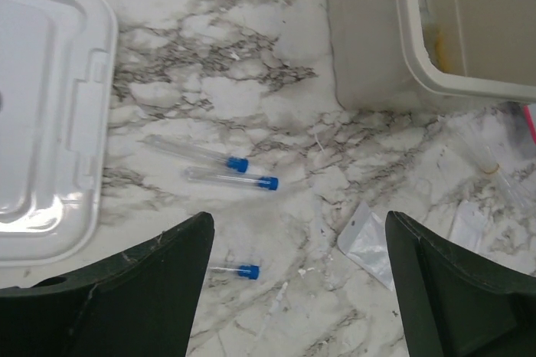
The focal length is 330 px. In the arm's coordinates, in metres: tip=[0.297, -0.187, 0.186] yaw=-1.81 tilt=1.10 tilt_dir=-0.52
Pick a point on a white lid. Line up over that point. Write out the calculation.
White lid: at (53, 29)
Spot straight below the gripper: (215, 224)
Error right in the image ≈ -0.129 m
Error up in the image ≈ 0.142 m
Image right, in the arm's axes = (cos(yaw), sin(yaw)) = (cos(-1.81), sin(-1.81)) = (-0.237, -0.972)
Image up, in the arm's axes = (-sin(yaw), cos(yaw)) = (0.972, -0.237)
Move = error right × image right + error up × image up = -0.129 × (-0.237, -0.972) + 0.142 × (0.972, -0.237) = (0.169, 0.092) m
Goal = tip + move = (0.297, -0.187) + (0.169, 0.092) = (0.466, -0.095) m
Distance to move = √(0.169² + 0.092²) = 0.192 m
Lined up before the move (within 0.02 m)? 0.192 ≥ 0.02, so no
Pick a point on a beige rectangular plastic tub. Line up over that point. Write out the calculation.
Beige rectangular plastic tub: at (491, 39)
Spot straight below the gripper: (215, 224)
Error right in the image ≈ 0.291 m
Error up in the image ≈ 0.217 m
Image right, in the arm's axes = (cos(yaw), sin(yaw)) = (cos(-1.81), sin(-1.81)) = (-0.237, -0.972)
Image up, in the arm's axes = (-sin(yaw), cos(yaw)) = (0.972, -0.237)
Move = error right × image right + error up × image up = 0.291 × (-0.237, -0.972) + 0.217 × (0.972, -0.237) = (0.142, -0.334) m
Goal = tip + move = (0.297, -0.187) + (0.142, -0.334) = (0.439, -0.521) m
Distance to move = √(0.142² + (-0.334)²) = 0.363 m
Lined up before the move (within 0.02 m)? 0.363 ≥ 0.02, so no
